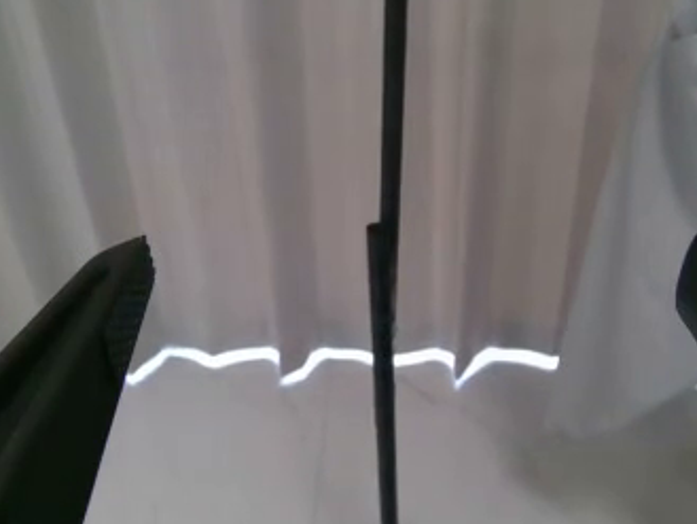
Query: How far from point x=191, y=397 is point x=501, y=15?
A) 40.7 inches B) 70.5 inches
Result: A)
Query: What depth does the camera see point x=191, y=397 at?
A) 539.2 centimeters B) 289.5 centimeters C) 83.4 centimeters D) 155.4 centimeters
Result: D)
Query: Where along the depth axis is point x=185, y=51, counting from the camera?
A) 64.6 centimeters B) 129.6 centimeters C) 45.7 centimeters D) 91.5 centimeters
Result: B)
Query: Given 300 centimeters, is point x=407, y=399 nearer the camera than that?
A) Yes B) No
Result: A)
